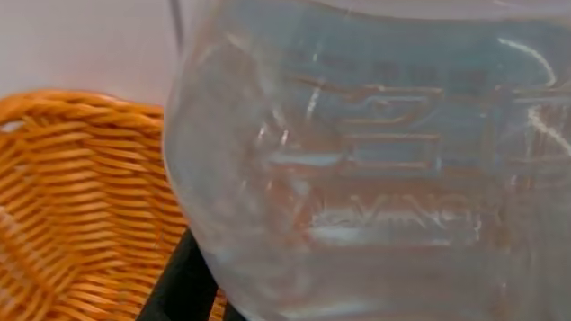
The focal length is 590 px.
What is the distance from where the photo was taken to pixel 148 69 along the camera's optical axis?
23.3 centimetres

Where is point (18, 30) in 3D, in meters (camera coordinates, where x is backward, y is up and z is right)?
(-0.240, 0.051, -0.104)

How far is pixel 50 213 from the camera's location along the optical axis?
26.8cm

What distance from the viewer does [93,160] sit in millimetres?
260

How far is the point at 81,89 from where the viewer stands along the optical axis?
25.3 centimetres

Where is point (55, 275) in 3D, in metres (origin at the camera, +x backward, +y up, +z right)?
(-0.275, -0.053, -0.104)

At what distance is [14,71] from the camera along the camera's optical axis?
258 mm

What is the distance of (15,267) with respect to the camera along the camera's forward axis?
0.259 m

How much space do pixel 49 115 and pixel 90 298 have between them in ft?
0.290

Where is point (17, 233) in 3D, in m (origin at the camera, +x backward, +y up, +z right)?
(-0.259, -0.031, -0.113)

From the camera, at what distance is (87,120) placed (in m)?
0.251

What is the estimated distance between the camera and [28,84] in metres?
0.261

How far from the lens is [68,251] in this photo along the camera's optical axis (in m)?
0.278
